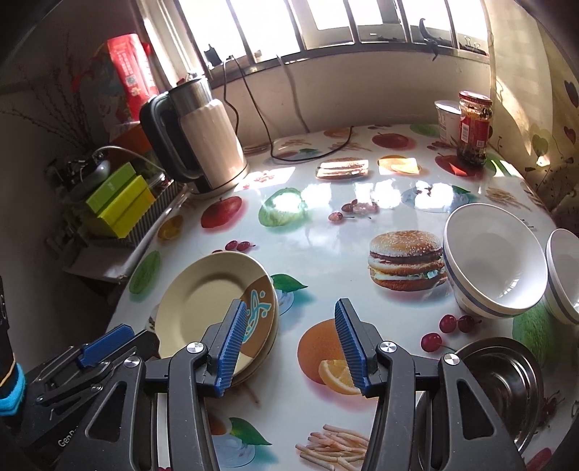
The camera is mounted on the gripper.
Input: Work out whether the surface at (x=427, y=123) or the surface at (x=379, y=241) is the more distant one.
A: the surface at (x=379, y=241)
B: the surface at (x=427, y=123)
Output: B
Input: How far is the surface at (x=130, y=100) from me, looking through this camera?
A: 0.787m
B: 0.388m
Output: B
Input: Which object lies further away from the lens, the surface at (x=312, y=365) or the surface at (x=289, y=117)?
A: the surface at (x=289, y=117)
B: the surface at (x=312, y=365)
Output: A
